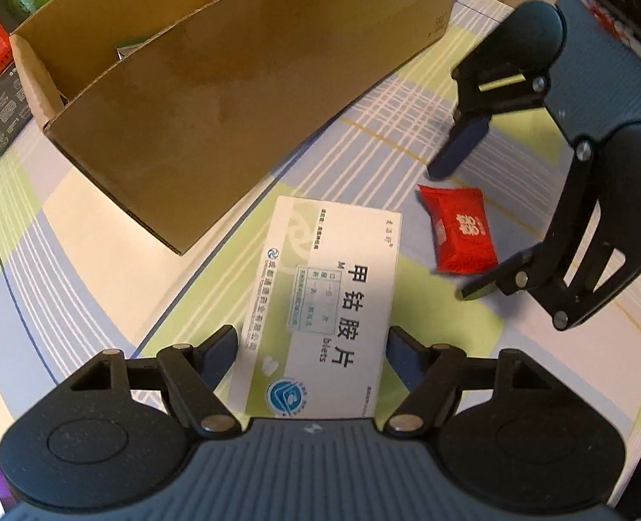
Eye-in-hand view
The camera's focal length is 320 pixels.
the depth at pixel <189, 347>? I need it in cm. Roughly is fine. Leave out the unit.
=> 10
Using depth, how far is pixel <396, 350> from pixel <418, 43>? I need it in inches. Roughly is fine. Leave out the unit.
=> 10
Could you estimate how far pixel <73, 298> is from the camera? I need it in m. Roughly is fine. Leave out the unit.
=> 0.18
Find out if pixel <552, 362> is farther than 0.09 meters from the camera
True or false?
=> True
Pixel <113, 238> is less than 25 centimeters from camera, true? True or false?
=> True
